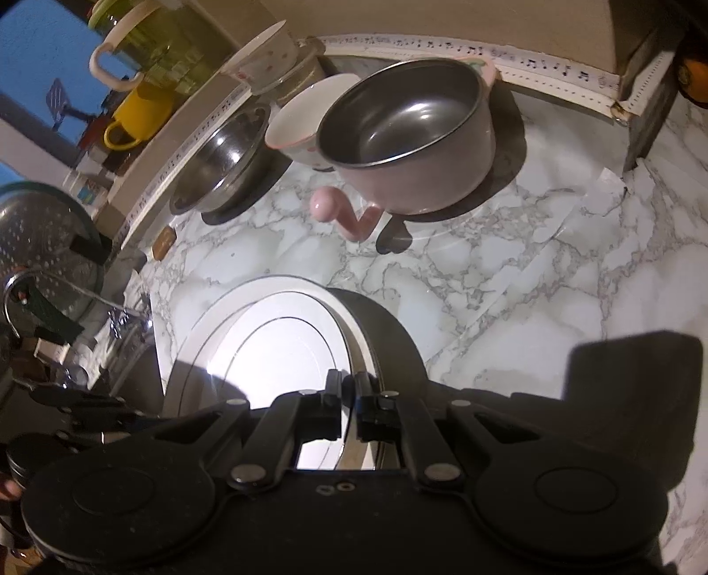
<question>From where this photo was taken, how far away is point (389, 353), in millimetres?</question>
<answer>206 millimetres</answer>
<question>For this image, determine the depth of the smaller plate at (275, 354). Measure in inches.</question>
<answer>7.8 inches</answer>
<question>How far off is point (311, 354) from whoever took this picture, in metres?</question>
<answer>0.178 metres</answer>
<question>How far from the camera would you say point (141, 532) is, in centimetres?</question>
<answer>3.4 centimetres</answer>
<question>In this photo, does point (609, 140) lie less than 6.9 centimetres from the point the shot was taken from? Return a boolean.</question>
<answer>false</answer>
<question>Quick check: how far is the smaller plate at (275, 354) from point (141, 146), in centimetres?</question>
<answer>46.3 centimetres</answer>
